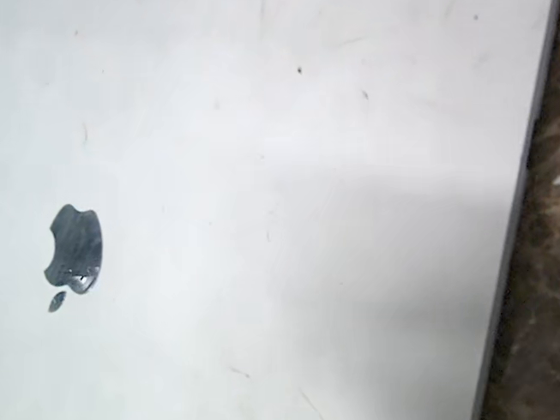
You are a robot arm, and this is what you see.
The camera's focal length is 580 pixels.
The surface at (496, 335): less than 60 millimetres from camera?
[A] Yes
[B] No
B
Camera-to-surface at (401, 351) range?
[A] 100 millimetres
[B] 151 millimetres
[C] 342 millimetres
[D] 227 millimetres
B
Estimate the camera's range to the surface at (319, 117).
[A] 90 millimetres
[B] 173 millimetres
B
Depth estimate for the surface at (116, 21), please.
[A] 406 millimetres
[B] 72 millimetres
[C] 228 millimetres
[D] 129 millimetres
C
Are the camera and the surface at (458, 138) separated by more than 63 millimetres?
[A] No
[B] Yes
B
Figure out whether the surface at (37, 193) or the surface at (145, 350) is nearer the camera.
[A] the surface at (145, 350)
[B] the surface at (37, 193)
A
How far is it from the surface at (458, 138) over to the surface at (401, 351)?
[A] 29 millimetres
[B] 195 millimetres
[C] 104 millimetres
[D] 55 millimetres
D
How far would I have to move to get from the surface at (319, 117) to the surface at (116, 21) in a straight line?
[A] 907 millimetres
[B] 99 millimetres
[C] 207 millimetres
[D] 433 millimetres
B
